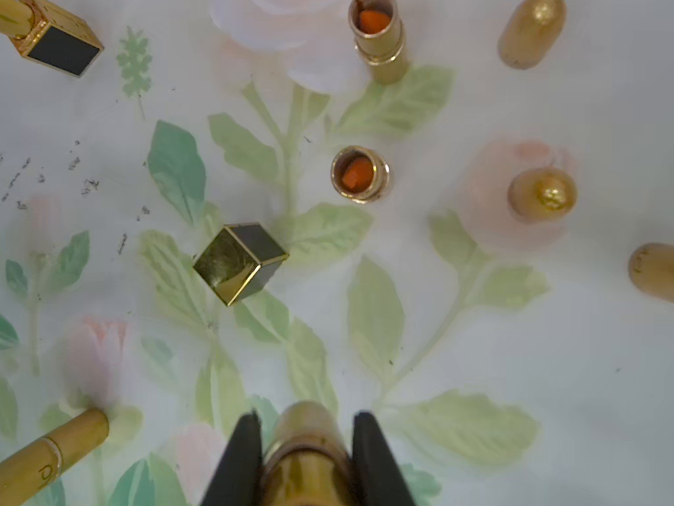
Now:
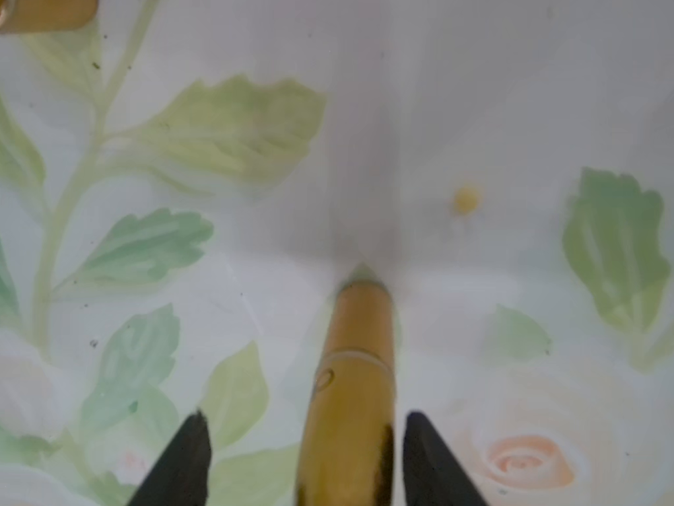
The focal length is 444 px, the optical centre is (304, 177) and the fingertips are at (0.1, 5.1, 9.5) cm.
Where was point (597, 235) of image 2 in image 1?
out of view
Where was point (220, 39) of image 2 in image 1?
[473, 369]
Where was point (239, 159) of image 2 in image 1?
[470, 446]
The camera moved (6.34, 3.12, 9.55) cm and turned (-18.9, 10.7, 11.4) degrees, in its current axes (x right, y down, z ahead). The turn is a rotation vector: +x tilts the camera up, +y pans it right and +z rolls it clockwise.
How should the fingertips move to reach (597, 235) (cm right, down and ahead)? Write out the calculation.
In image 1: out of view, so can't triangulate
Depth ≈ 12.7 cm
Right of the camera ≈ 8.4 cm
Down from the camera ≈ 1.5 cm
From the fingertips = (right, down, depth) - fingertips = (8.4, 1.5, 12.7) - (0.1, 5.1, 9.5) = (8.3, -3.6, 3.2) cm
Between the fingers? no
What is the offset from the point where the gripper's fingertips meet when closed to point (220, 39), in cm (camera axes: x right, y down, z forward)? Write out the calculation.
In image 1: (473, 369)
Lens distortion: small
With the camera's turn undone = (473, 369) rotated by (18.9, -10.7, -11.4) degrees = (392, 183)
Parallax in x = 392 - 220 = 172 px
Pixels from centre = 392 - 304 = 88 px
Depth = (focal length × move right - pixels from centre × move ahead) / parallax = (444 × 6.34 - 88 × 9.55) / 172 = (2814.96 - 840.4) / 172 = 1974.56 / 172 = 11.5 cm
Right of the camera ≈ -2.2 cm
Down from the camera ≈ -3.4 cm
From the fingertips = (right, down, depth) - fingertips = (-2.2, -3.4, 11.5) - (0.1, 5.1, 9.5) = (-2.3, -8.5, 2.0) cm
Between the fingers? no
